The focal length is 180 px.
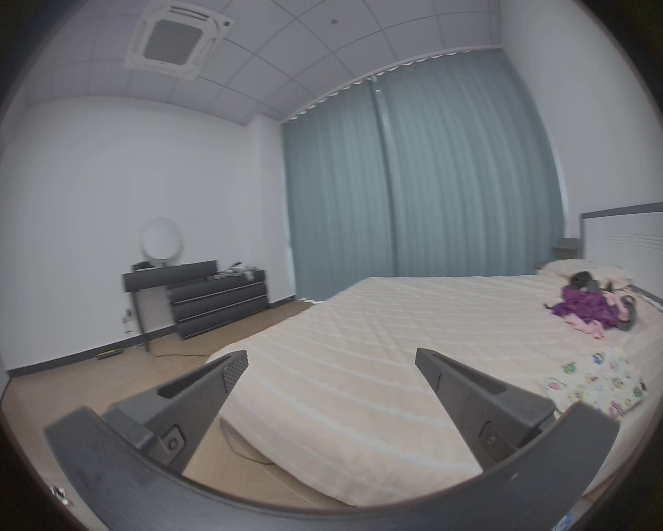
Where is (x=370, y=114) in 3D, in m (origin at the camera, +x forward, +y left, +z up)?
(1.704, -0.470, 1.786)

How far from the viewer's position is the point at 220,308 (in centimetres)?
180.1

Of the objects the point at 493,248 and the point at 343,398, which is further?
the point at 493,248

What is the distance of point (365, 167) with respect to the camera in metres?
1.845

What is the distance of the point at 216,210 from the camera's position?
81.43 inches

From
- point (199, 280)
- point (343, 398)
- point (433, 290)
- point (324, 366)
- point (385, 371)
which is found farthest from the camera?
point (199, 280)

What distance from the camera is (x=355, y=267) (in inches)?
81.38

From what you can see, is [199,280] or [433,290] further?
[199,280]

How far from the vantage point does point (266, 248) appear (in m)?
2.320

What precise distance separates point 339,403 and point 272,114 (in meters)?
3.390

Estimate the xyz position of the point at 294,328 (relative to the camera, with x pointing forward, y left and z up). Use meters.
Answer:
(0.733, 0.154, -0.267)

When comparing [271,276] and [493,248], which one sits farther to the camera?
[271,276]

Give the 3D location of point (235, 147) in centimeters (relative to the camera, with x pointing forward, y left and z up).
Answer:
(220.0, 143.3, 178.5)

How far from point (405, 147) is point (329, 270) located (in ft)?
5.441

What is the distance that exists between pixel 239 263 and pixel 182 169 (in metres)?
1.444

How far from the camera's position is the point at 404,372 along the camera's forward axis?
1.265 ft

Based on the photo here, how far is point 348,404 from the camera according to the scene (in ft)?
1.028

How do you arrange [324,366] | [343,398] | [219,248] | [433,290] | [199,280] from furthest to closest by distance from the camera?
[219,248] → [199,280] → [433,290] → [324,366] → [343,398]

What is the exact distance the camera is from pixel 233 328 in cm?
174.5

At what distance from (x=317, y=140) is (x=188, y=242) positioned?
6.918 ft

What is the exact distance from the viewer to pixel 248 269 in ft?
7.219

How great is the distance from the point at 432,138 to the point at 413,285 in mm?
1491

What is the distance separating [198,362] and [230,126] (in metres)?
3.101
